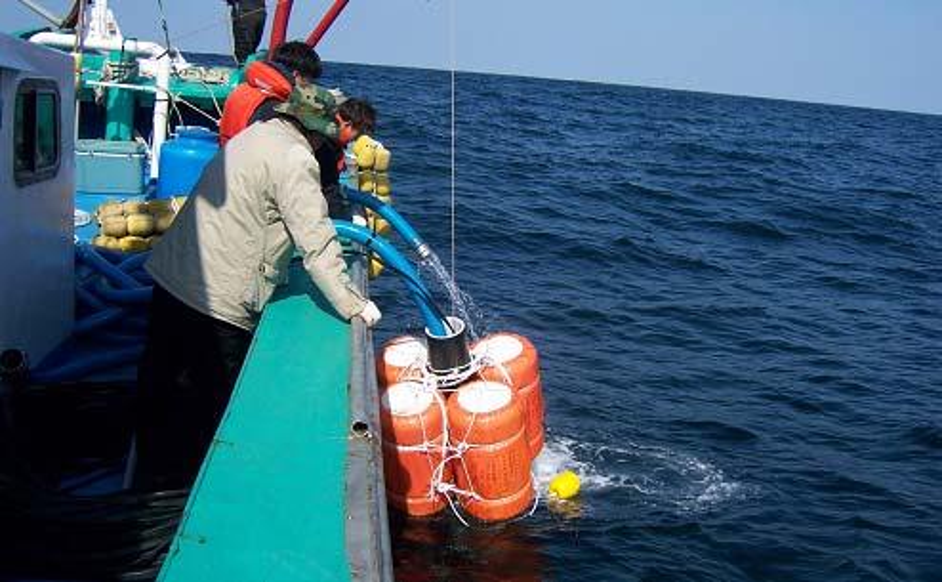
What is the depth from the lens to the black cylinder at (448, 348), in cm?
534.4
